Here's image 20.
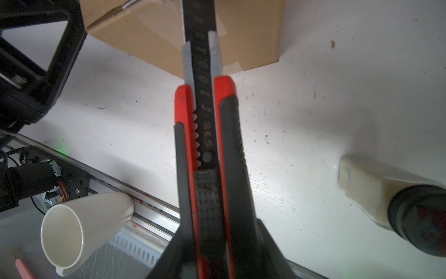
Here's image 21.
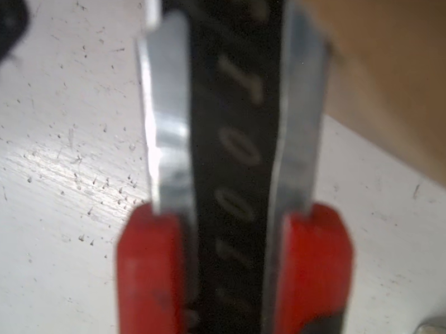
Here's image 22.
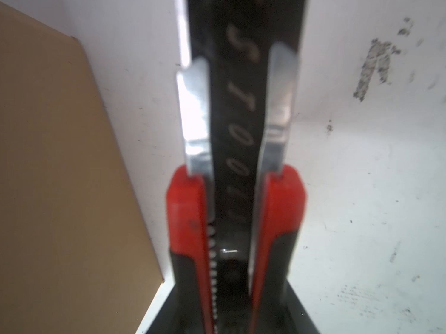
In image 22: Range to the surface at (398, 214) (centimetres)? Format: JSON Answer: {"result_cm": 18}
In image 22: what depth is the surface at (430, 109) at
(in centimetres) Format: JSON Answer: {"result_cm": 16}
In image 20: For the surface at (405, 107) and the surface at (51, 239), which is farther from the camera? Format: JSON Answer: {"result": "surface at (51, 239)"}
